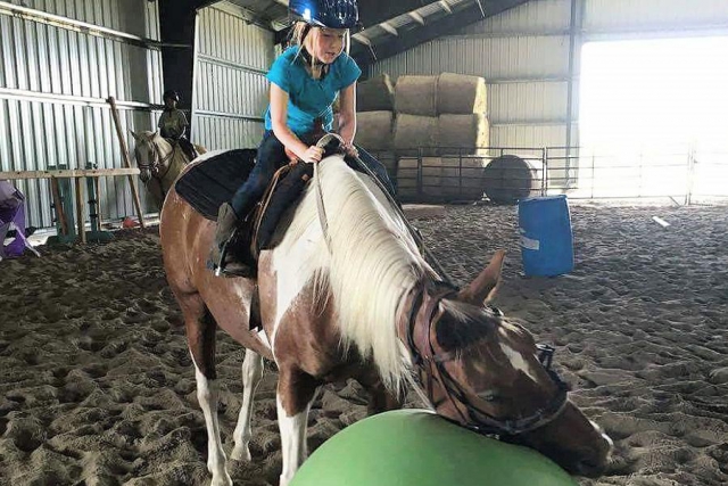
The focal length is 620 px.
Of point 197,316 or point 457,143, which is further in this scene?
point 457,143

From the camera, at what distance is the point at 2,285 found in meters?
5.79

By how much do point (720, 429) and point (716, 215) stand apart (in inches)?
350

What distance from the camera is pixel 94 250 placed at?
7699mm

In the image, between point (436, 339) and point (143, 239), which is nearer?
point (436, 339)

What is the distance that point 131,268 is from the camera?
21.6 feet

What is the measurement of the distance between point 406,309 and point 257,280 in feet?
2.80

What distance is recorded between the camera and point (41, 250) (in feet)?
25.5

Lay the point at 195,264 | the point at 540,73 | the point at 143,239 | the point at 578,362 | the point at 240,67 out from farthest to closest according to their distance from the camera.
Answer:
the point at 540,73 → the point at 240,67 → the point at 143,239 → the point at 578,362 → the point at 195,264

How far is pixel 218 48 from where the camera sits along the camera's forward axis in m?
13.5

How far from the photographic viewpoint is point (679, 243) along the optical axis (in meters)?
7.62

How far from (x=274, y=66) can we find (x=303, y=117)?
0.69 ft

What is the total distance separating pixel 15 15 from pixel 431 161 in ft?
30.0

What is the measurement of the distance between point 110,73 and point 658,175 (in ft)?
55.7

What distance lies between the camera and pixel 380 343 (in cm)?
148

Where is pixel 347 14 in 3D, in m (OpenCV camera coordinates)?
(-0.05, -0.75, 2.03)

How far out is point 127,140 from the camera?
11.1m

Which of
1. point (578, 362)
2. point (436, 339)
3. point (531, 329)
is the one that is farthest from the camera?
point (531, 329)

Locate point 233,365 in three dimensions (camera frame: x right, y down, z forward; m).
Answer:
(-0.79, 0.74, 3.73)

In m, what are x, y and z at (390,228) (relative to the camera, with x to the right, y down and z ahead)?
(0.07, -0.04, 1.66)

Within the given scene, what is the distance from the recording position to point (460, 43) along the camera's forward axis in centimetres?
1862

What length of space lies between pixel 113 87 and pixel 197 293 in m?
9.33
